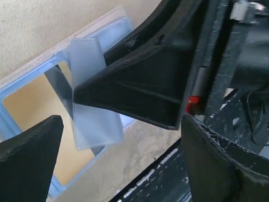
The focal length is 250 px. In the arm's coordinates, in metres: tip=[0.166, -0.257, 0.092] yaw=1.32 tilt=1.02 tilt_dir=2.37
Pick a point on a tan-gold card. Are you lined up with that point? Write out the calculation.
Tan-gold card: pixel (30, 111)
Spot straight below the gripper: (64, 108)
Error right in the image ≈ -0.027 m
Error up in the image ≈ 0.000 m
Image right, in the arm's axes = (cos(yaw), sin(yaw)) = (cos(1.32), sin(1.32)) = (0.248, 0.969)
Image up, in the arm's axes = (-sin(yaw), cos(yaw)) = (-0.969, 0.248)
Move = error right × image right + error up × image up = -0.027 × (0.248, 0.969) + 0.000 × (-0.969, 0.248) = (-0.007, -0.026) m
New position = tip + move = (0.166, -0.257) + (-0.007, -0.026) = (0.159, -0.283) m
Distance to move = √((-0.007)² + (-0.026)²) = 0.027 m
Lined up (within 0.02 m)? 0.027 ≥ 0.02, so no
